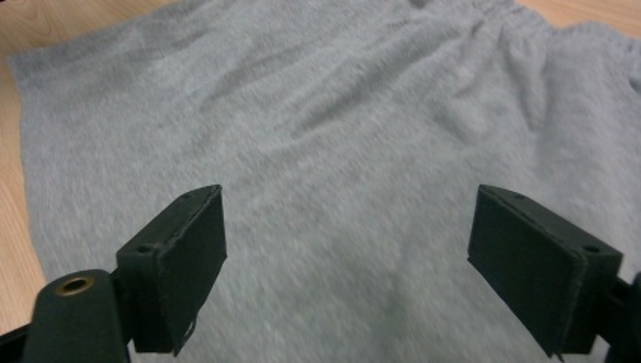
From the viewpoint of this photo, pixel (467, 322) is 0.15 m away.
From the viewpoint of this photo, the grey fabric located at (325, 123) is 0.22 m away.
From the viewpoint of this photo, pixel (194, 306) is 0.08 m away.
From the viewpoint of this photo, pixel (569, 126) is 0.21 m away.
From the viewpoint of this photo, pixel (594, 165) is 0.19 m away.
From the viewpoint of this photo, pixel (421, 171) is 0.20 m away.
